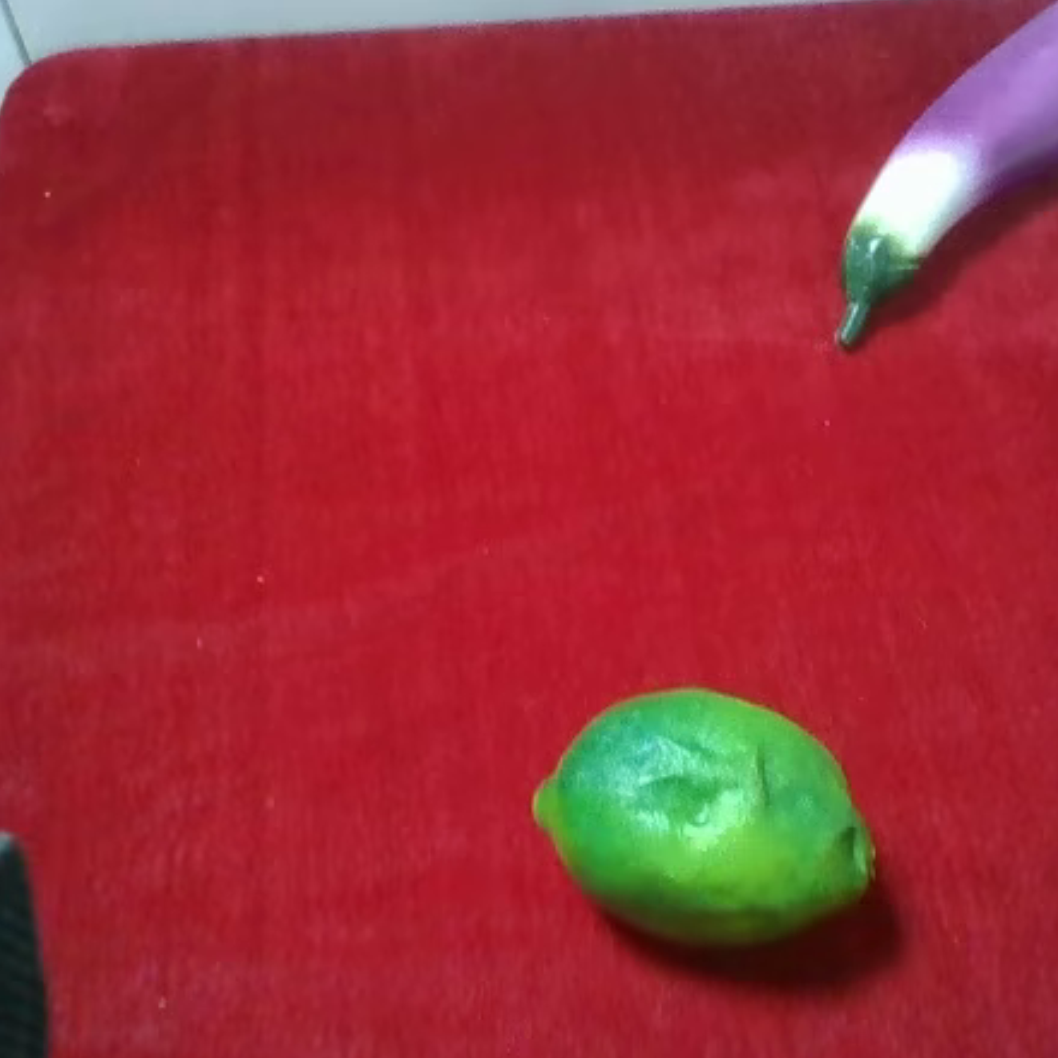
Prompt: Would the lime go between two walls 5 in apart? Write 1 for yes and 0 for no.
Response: 1

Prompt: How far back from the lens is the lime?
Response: approx. 14.0 in

